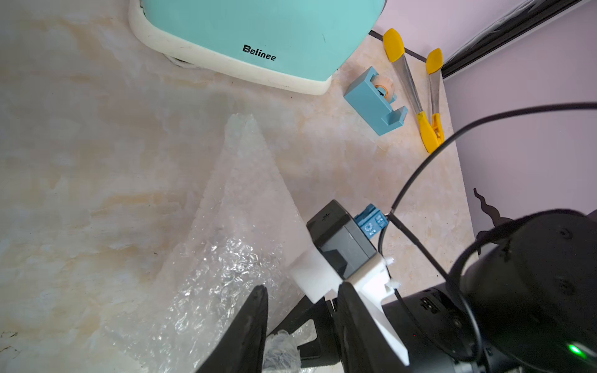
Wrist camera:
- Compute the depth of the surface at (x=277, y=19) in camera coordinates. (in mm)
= 224
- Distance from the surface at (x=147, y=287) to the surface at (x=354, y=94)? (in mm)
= 411
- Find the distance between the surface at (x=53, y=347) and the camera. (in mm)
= 180
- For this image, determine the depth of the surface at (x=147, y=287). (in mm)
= 217
